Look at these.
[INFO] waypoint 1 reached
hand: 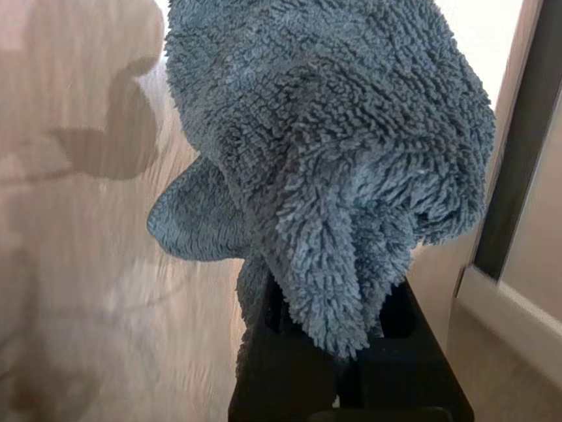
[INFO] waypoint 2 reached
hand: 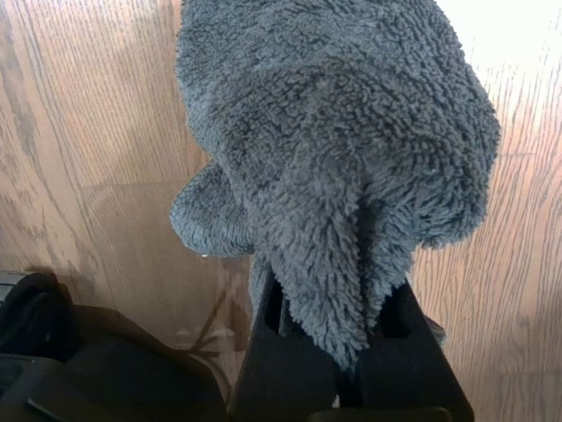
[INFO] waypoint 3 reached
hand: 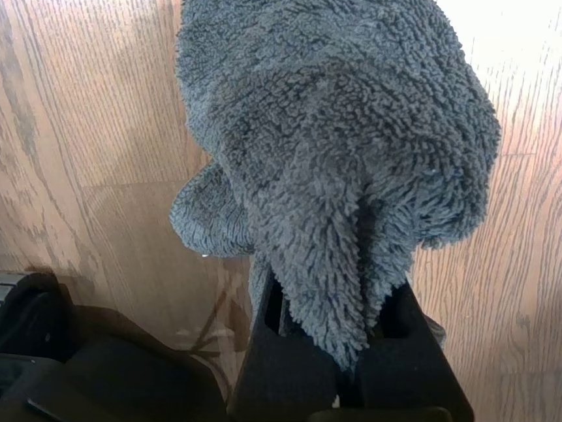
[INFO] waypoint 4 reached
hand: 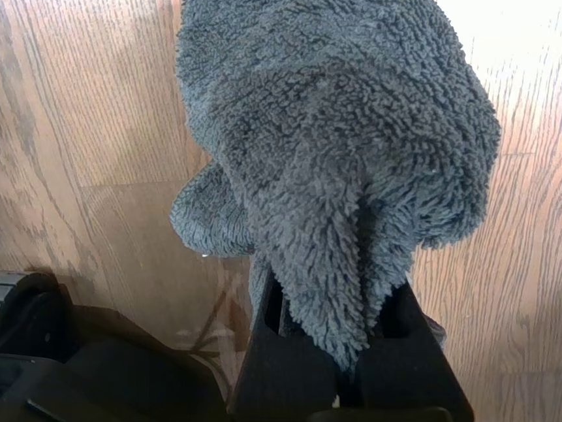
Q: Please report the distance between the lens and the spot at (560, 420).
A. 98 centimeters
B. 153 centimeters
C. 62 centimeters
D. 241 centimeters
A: C
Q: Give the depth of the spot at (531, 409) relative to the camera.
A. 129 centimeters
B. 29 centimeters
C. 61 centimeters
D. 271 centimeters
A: C
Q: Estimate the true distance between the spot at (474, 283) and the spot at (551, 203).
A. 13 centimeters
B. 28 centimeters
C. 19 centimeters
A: A
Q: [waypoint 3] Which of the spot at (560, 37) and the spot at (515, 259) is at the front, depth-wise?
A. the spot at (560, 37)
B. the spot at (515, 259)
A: A
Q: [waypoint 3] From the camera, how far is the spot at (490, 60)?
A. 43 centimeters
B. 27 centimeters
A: A
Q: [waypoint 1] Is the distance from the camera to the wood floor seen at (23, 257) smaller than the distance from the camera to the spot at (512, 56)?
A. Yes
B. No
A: A
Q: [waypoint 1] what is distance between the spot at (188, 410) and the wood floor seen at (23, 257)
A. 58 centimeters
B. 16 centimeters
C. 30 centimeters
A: C
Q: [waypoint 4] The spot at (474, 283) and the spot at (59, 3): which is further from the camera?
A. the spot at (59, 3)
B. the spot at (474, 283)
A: B
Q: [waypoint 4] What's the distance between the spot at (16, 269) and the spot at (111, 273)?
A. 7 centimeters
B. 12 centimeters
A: B
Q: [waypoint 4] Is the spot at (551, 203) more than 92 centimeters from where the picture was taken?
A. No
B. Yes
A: A
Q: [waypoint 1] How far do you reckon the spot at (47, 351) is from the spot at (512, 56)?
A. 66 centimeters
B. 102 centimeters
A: A
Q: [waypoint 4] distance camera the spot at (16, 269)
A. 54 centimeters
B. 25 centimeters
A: A
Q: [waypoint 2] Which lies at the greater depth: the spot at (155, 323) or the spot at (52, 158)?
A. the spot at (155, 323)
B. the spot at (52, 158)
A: A
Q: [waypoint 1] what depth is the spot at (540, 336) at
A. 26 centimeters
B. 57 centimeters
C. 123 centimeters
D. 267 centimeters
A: B
